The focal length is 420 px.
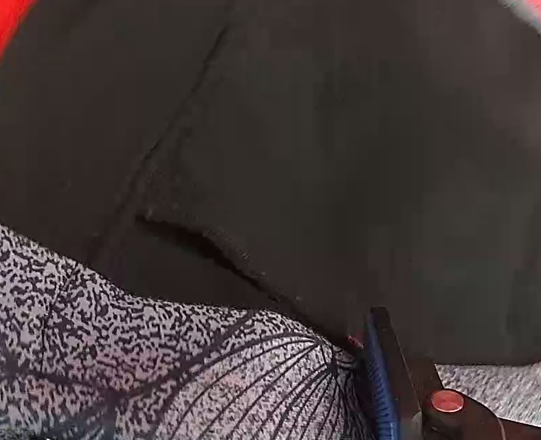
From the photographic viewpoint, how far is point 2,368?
6.8 centimetres

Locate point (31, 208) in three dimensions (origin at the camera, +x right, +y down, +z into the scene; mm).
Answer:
(-78, -3, 123)

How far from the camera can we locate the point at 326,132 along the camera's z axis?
17.1 centimetres

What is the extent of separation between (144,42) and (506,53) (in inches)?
8.97

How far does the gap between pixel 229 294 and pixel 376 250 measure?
0.07 meters

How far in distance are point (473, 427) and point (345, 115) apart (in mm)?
137

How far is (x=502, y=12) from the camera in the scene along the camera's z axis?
241mm

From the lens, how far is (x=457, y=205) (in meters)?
0.20

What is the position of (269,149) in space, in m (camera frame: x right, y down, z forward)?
(0.000, -0.026, 0.158)

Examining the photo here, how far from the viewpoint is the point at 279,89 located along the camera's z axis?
0.535ft

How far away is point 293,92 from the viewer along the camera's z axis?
166 mm

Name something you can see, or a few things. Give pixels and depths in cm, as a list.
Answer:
- pants (348, 126): 17.5 cm

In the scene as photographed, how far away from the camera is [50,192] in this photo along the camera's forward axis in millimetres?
126

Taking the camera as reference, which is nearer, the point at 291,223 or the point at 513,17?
the point at 291,223

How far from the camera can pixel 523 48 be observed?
9.65 inches

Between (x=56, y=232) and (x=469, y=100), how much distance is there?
211 millimetres

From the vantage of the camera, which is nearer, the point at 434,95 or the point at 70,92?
the point at 70,92
